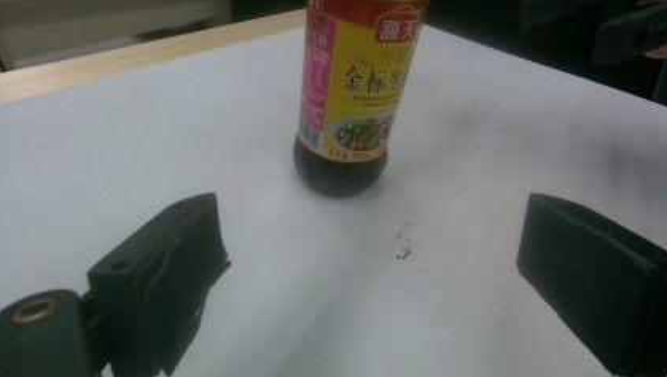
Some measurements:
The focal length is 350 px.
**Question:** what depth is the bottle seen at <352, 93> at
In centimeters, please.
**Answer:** approximately 18.1 centimeters

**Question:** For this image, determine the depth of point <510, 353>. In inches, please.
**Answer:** approximately 6.8 inches

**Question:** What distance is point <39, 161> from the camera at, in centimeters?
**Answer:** approximately 22.3 centimeters

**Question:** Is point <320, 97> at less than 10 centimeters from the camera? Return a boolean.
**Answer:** false

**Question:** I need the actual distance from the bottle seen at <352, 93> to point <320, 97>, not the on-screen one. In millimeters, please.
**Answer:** approximately 19 millimeters

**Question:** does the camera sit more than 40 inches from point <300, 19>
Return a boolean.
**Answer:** false

